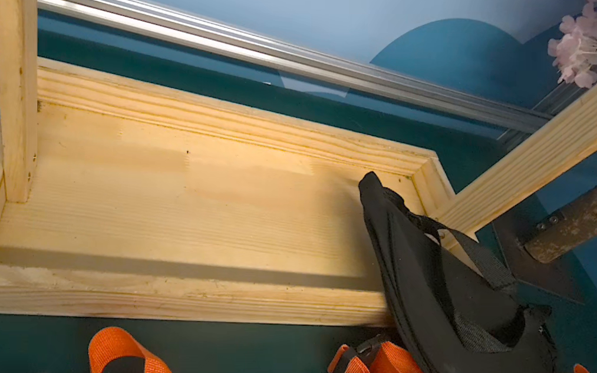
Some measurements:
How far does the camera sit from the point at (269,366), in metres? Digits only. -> 0.374
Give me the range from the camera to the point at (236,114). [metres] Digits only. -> 0.463
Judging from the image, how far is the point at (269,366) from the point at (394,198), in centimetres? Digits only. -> 21.9
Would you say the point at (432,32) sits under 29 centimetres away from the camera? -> No
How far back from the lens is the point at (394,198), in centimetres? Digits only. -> 47.6
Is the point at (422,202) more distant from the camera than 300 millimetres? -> Yes
